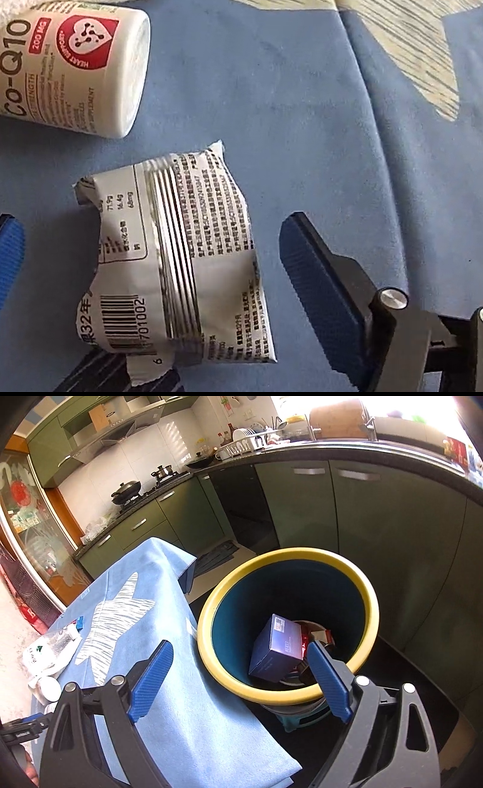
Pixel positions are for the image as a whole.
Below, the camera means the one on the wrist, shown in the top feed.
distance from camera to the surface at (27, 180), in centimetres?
13.0 cm
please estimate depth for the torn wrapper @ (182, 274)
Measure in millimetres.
109 mm
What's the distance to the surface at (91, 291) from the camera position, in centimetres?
10.7 cm
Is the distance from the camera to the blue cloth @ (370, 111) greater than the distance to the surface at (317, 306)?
yes
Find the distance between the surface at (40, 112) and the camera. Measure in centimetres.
11.0 cm
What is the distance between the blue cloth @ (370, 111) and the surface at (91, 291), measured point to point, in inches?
5.5 in
